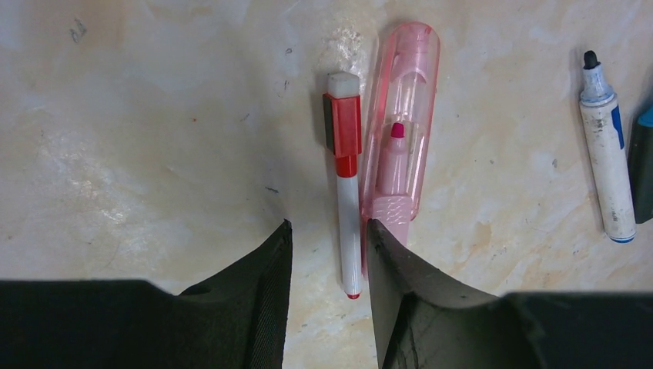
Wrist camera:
I need the actual distance from pixel x=526, y=187 to pixel x=230, y=126, not the on-screen one. [cm] A rough figure will do. Digits only.

16

Tell me which of pixel x=86, y=52 and pixel x=227, y=154 is more distant from the lens.

pixel x=227, y=154

Which sits in front relative to the camera, pixel x=631, y=254 or pixel x=230, y=126?

pixel x=230, y=126

Is the distance from the camera to pixel x=498, y=53 smaller than the distance from the camera to pixel x=526, y=187?

Yes

How much distance lies between pixel x=396, y=61 and pixel x=498, y=53, point to point in cm? A rough figure will do. Digits only.

5

How far does pixel x=396, y=61 lie from the point of view of this shot in cm? A rough figure will do. Digits only.

13

